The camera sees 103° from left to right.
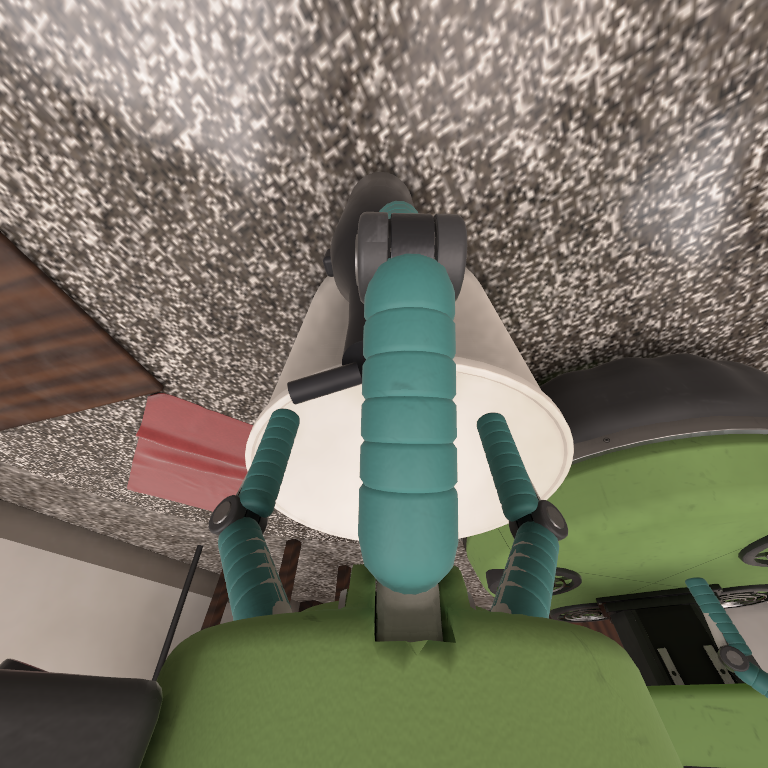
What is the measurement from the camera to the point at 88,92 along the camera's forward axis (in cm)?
28.0

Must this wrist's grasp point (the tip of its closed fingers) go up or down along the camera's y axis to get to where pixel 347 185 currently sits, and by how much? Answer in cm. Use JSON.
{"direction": "up", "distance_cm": 20.9}

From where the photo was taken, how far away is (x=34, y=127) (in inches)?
11.69

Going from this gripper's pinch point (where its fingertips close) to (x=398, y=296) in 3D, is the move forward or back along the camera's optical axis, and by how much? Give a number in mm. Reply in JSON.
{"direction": "back", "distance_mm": 90}

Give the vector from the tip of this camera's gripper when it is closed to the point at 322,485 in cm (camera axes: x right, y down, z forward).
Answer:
(-6.1, 10.0, 15.4)

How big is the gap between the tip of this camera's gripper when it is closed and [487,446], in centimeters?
5.5

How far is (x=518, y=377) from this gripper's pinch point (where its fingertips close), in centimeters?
11.0

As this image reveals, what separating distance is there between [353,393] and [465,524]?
0.757ft

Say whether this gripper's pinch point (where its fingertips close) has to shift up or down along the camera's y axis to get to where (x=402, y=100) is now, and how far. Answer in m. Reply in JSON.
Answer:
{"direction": "up", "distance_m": 0.258}

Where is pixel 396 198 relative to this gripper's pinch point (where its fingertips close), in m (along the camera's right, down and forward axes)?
(0.007, -0.138, 0.103)

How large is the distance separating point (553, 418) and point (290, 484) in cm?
23.0

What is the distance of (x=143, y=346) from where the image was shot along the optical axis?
471mm

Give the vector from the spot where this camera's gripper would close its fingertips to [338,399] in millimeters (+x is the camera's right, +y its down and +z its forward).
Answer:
(-34, 16, 77)

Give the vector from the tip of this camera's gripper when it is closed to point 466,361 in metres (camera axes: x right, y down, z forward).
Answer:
(0.049, -0.009, 0.059)

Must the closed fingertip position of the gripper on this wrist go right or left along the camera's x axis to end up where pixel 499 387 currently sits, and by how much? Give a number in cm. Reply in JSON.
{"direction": "right", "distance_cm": 7.3}

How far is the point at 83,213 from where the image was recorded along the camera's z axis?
34.7cm

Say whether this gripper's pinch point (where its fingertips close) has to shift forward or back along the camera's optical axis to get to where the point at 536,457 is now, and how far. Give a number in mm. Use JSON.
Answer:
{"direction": "forward", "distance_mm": 121}

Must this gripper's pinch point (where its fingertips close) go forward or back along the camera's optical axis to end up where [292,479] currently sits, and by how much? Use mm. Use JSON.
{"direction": "forward", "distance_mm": 147}

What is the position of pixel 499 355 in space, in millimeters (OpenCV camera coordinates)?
(85, -21, 223)
